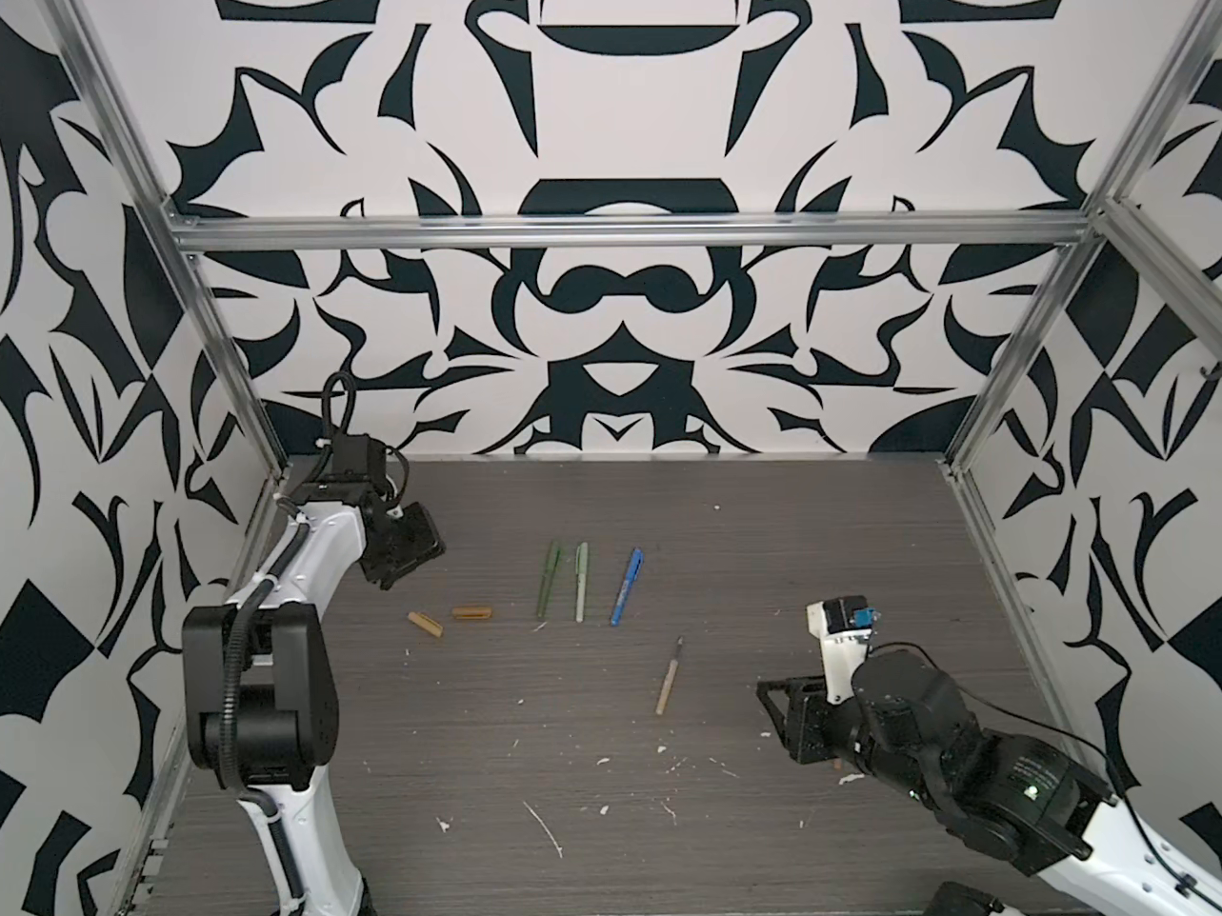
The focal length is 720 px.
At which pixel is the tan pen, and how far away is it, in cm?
(671, 669), 97.8 cm
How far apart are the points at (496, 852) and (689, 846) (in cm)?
22.3
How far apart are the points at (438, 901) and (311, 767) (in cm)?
33.9
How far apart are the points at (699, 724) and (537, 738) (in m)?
0.21
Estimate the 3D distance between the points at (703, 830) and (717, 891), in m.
0.07
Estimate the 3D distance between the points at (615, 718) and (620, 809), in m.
0.12
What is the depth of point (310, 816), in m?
0.57
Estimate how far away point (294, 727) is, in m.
0.53
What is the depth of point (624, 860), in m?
0.83
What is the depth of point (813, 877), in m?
0.82
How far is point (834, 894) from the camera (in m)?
0.81
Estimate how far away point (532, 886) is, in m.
0.81
